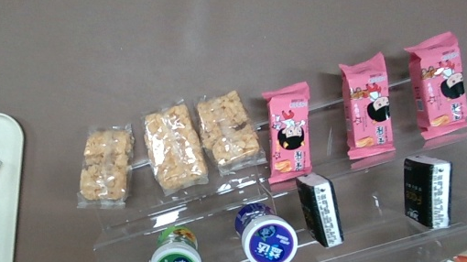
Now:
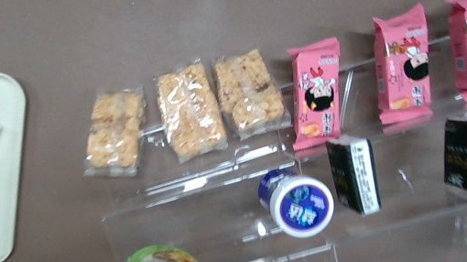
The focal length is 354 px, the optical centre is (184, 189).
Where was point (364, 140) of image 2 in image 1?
[327, 181]
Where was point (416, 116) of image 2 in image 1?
[379, 153]
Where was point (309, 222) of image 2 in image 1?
[276, 256]
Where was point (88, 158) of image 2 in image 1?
[81, 191]
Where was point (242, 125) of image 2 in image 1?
[221, 162]
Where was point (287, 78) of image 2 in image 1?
[265, 115]
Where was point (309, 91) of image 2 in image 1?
[282, 131]
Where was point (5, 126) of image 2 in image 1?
[4, 161]
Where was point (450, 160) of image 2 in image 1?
[408, 196]
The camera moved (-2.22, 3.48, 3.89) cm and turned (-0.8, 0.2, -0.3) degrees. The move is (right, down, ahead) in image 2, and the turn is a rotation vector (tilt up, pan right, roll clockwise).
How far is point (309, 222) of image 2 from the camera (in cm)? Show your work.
In image 1: (276, 256)
Lens distortion: small
With the camera's turn undone = (276, 256) rotated by (0.8, -0.2, 0.3) degrees = (274, 251)
Parallax in x = 274 − 309 = -35 px
Pixels from centre = 274 − 184 = 90 px
Depth = (focal length × move right − pixels from centre × move ahead) / parallax = (354 × (-2.22) − 90 × 3.89) / (-35) = (-785.88 − 350.1) / (-35) = -1135.98 / (-35) = 32.5 cm
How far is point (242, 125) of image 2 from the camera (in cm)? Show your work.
In image 1: (221, 162)
Lens distortion: small
With the camera's turn undone = (221, 162) rotated by (0.8, -0.2, 0.3) degrees = (220, 157)
Parallax in y = 157 − 125 = 32 px
Pixels from centre = 157 − 189 = -32 px
Depth = (focal length × move down − pixels from centre × move ahead) / parallax = (354 × 3.48 − (-32) × 3.89) / 32 = (1231.92 − (-124.48)) / 32 = 1356.4 / 32 = 42.4 cm
